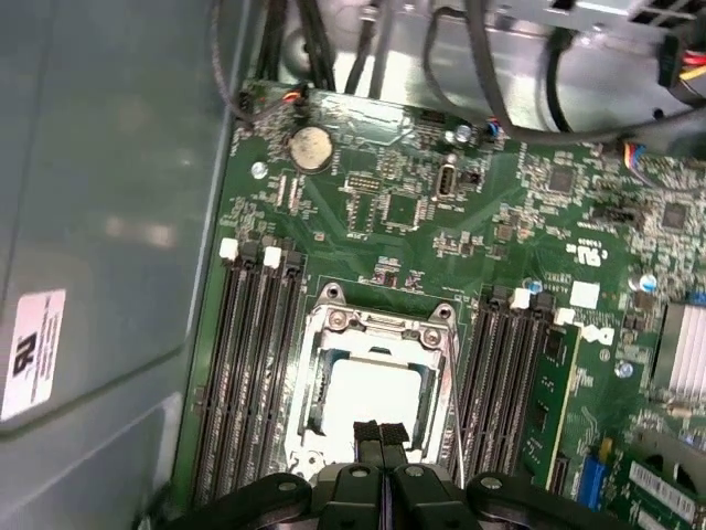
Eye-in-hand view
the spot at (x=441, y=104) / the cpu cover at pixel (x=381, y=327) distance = 119 millimetres
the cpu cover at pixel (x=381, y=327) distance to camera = 209 millimetres
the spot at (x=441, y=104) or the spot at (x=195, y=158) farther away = the spot at (x=441, y=104)
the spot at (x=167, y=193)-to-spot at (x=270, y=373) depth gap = 49 millimetres
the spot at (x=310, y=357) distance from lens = 214 millimetres
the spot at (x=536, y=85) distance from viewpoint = 223 millimetres
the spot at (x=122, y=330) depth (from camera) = 150 millimetres
